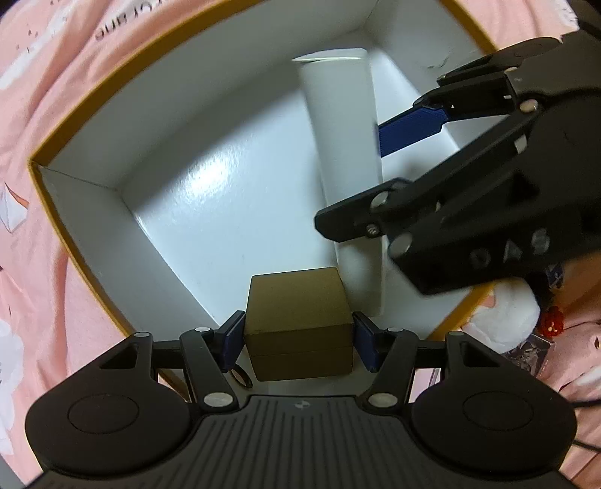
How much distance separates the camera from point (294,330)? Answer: Around 4.9 in
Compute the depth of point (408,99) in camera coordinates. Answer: Around 7.8 in
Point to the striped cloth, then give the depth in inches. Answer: There isn't a striped cloth in this view.
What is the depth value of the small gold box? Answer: Around 5.1 in
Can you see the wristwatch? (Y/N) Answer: N
